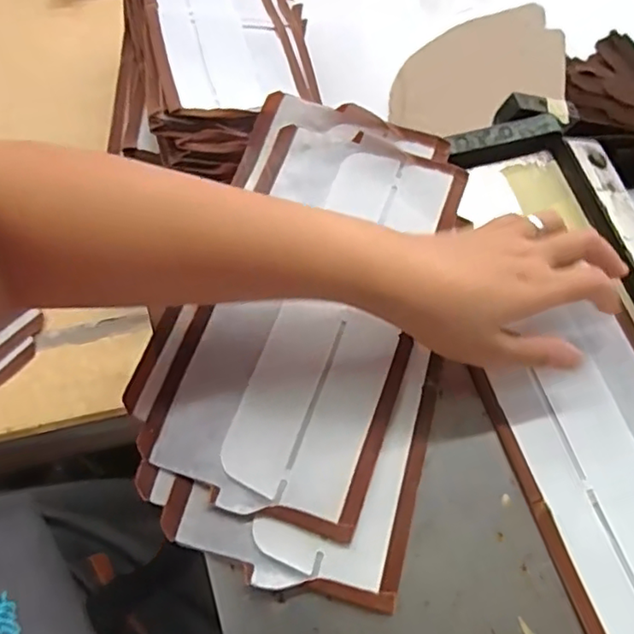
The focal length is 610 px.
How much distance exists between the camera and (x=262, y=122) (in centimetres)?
40.2

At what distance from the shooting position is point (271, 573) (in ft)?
0.991

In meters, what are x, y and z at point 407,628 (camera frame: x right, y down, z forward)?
(0.044, 0.154, 0.301)

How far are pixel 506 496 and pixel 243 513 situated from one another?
14.0cm

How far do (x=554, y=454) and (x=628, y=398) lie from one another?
56 mm

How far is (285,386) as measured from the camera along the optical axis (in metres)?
0.336

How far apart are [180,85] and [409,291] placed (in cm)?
27.1

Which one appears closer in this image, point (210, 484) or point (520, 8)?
point (210, 484)

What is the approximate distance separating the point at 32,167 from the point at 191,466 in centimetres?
16.6

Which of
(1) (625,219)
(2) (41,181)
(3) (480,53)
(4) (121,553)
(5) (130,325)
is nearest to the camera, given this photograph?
(2) (41,181)

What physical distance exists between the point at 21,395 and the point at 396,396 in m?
0.297

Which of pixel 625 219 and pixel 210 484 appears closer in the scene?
pixel 210 484

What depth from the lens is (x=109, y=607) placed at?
379mm

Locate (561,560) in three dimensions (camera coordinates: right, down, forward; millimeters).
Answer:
(126, 126, 314)

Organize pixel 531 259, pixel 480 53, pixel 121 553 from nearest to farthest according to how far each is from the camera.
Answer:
pixel 531 259 < pixel 121 553 < pixel 480 53

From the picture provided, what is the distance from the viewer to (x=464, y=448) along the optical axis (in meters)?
0.335

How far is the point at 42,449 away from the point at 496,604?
15.21 inches

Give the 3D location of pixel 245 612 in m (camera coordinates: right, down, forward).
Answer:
(-0.036, 0.146, 0.301)

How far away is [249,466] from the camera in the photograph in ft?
1.043

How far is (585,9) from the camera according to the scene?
639mm

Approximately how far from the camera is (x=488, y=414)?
0.343 meters

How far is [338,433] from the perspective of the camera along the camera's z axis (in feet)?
1.079

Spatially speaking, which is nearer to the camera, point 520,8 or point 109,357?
point 109,357
